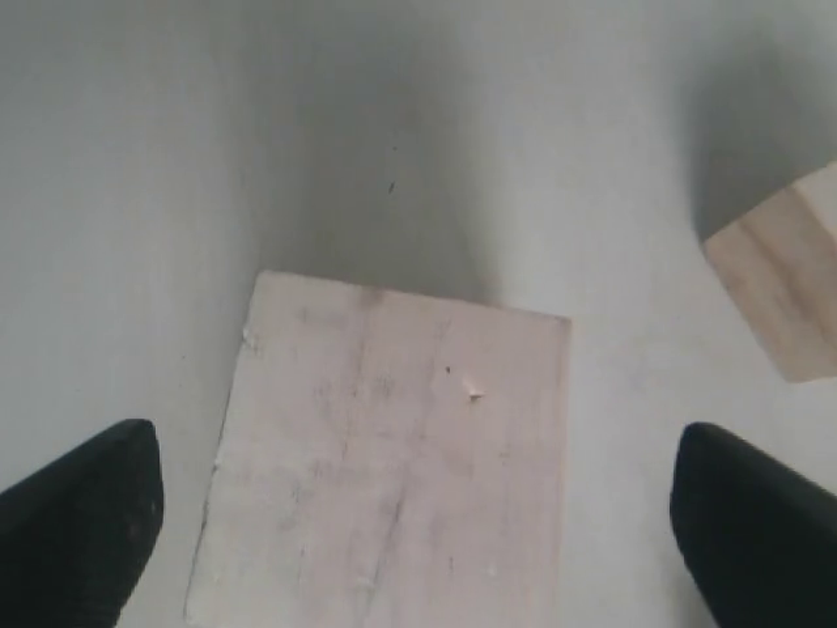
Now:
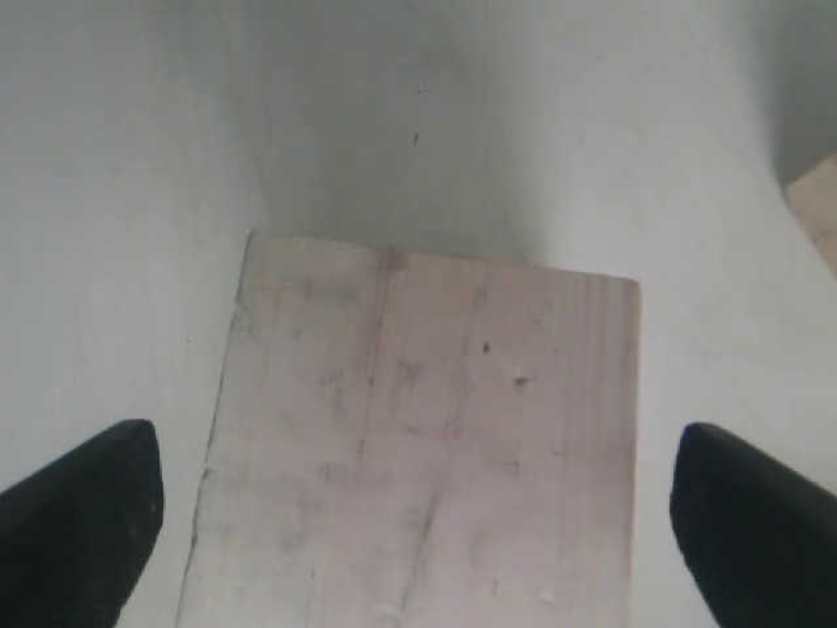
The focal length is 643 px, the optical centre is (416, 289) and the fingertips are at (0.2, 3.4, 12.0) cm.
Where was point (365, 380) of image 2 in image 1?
[349, 393]
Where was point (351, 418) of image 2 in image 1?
[337, 424]
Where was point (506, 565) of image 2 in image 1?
[460, 546]
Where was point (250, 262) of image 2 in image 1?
[257, 293]
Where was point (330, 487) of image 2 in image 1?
[318, 481]
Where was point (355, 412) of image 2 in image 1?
[340, 420]
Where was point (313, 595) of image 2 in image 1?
[302, 570]
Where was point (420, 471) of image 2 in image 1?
[392, 469]
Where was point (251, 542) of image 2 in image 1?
[252, 526]
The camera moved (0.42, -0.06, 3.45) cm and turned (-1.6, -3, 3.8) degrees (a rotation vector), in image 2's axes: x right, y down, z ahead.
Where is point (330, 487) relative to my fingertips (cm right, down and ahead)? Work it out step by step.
Match in image 1: (318, 481)
Lens distortion: small
Without the rotation = (318, 481) rotated by (1.6, 3, -3.8) degrees = (365, 465)
Disparity in x = 365 - 330 = 35 px
Pixels from centre = 365 - 416 = -51 px
Depth = (focal length * move right - pixels from centre * move ahead) / disparity = (643 * 0.42 - (-51) * 3.45) / 35 = (270.06 - (-175.95)) / 35 = 446.01 / 35 = 12.7 cm
Right of the camera = (x - centre x) * depth / focal length = (330 - 416) * 12.7 / 643 = -1.7 cm
Down from the camera = (y - centre y) * depth / focal length = (487 - 289) * 12.7 / 643 = 3.9 cm
From the fingertips = (right, down, depth) - fingertips = (-1.7, 3.9, 12.7) - (0.2, 3.4, 12.0) = (-1.9, 0.5, 0.7) cm
Between the fingers? yes
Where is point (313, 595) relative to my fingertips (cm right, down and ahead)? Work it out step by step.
Match in image 1: (302, 570)
Lens distortion: small
Without the rotation = (302, 570) rotated by (1.6, 3, -3.8) degrees = (355, 553)
Disparity in x = 355 - 313 = 42 px
Pixels from centre = 355 - 416 = -61 px
Depth = (focal length * move right - pixels from centre * move ahead) / disparity = (643 * 0.42 - (-61) * 3.45) / 42 = (270.06 - (-210.45)) / 42 = 480.51 / 42 = 11.4 cm
Right of the camera = (x - centre x) * depth / focal length = (313 - 416) * 11.4 / 643 = -1.8 cm
Down from the camera = (y - centre y) * depth / focal length = (595 - 289) * 11.4 / 643 = 5.4 cm
From the fingertips = (right, down, depth) - fingertips = (-1.8, 5.4, 11.4) - (0.2, 3.4, 12.0) = (-2.0, 2.0, -0.6) cm
Between the fingers? maybe
